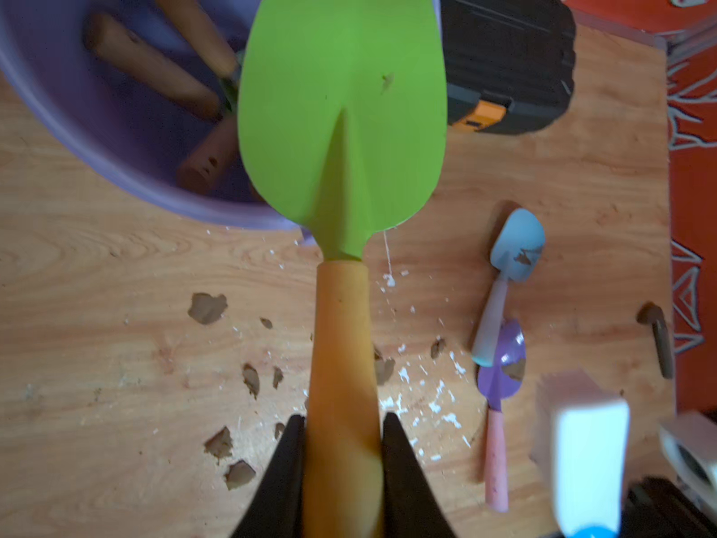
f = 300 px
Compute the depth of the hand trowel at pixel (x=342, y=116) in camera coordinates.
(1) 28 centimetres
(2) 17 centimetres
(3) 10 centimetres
(3)
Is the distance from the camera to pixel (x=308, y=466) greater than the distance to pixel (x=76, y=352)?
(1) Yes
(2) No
(2)
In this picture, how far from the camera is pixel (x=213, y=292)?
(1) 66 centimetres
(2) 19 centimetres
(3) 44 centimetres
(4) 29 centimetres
(4)
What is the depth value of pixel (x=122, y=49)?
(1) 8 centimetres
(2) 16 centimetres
(2)
